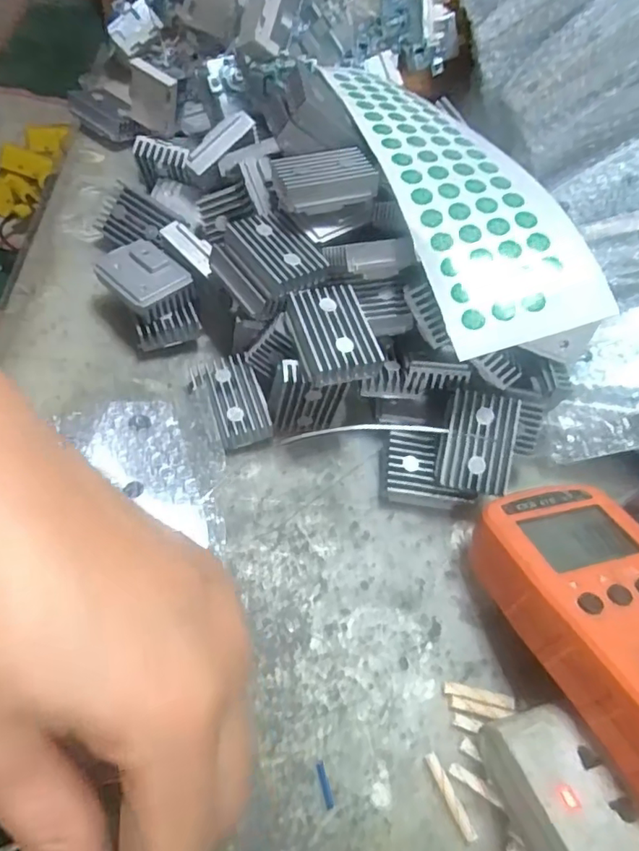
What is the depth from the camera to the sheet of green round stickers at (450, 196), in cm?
27.1
